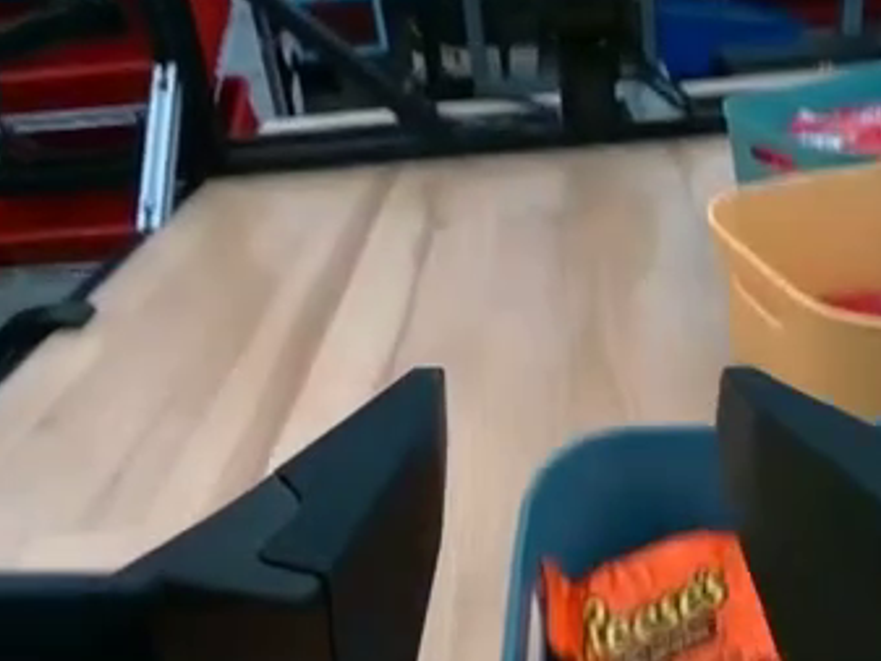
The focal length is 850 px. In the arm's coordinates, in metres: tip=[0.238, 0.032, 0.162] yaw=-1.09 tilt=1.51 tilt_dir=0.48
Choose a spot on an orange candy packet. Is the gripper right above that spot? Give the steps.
Orange candy packet: pixel (660, 636)
Going straight down, the gripper lands: below the picture
Offset right in the picture ≈ 0.016 m
Offset up in the picture ≈ 0.076 m
Picture right, in the arm's axes = (cos(yaw), sin(yaw)) = (cos(-1.09), sin(-1.09)) = (0.462, -0.887)
Picture up, in the arm's axes = (-sin(yaw), cos(yaw)) = (0.887, 0.462)
Move = offset right × picture right + offset up × picture up = 0.016 × (0.462, -0.887) + 0.076 × (0.887, 0.462) = (0.075, 0.021) m
Goal = tip + move = (0.238, 0.032) + (0.075, 0.021) = (0.313, 0.053) m
Distance to move = √(0.075² + 0.021²) = 0.078 m
Lined up (within 0.02 m)? 0.078 ≥ 0.02, so no
